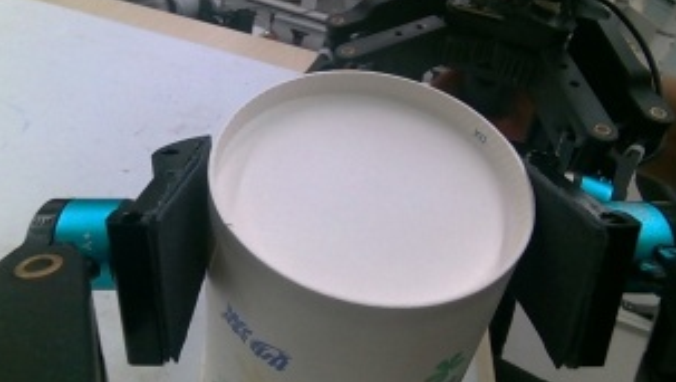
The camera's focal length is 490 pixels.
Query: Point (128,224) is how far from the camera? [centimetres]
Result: 7
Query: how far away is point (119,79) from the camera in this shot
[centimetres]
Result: 39
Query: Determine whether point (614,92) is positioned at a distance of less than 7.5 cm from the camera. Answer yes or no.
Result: No.
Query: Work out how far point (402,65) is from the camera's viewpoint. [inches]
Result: 8
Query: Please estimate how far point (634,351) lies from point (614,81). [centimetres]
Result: 119
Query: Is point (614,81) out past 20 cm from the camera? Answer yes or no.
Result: No.
